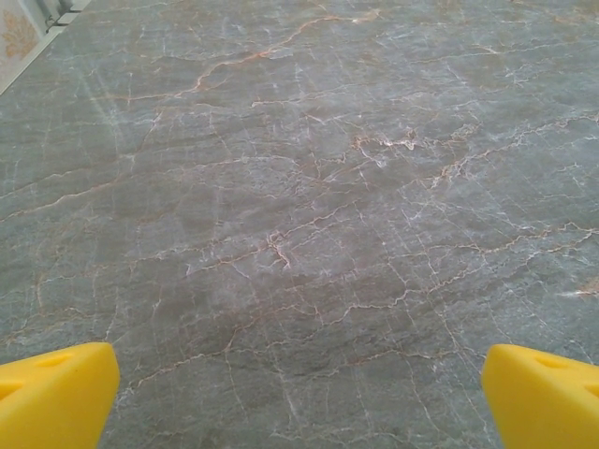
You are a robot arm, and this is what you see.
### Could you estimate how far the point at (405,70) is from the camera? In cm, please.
Roughly 27.9 cm.

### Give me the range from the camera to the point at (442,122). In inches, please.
Roughly 9.5 in.

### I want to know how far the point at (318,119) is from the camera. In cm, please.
Roughly 24.7 cm.

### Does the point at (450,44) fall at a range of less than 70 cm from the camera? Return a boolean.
True

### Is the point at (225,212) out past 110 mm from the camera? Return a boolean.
True

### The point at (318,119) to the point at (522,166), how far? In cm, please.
Roughly 12.8 cm.

